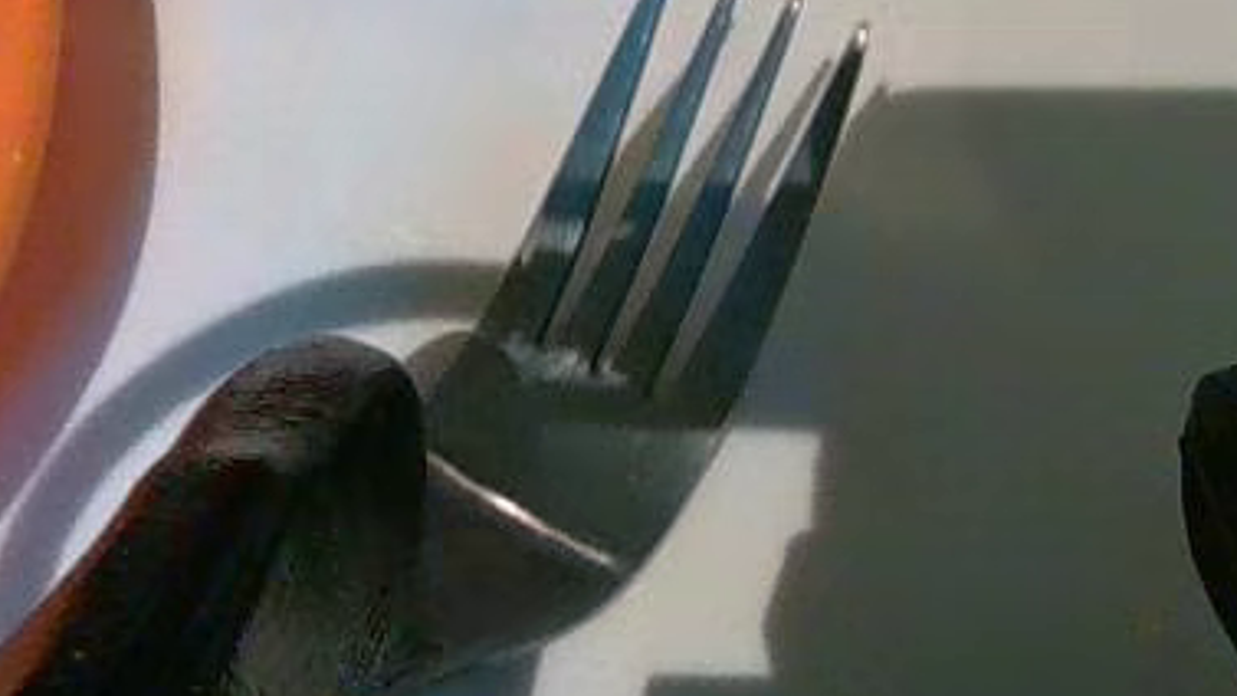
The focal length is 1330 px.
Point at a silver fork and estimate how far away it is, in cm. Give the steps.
Location: (579, 418)
Edges: (505, 277), (726, 411)
Apparent size = √((726 − 505)² + (411 − 277)²) = 258 px
Physical size ≈ 2.6 cm
Depth = focal length × physical size ÷ apparent size = 1330 × 2.6 ÷ 258 = 13.4 cm
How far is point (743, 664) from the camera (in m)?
0.113
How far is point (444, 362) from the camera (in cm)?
12.6
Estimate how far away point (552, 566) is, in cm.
11.7
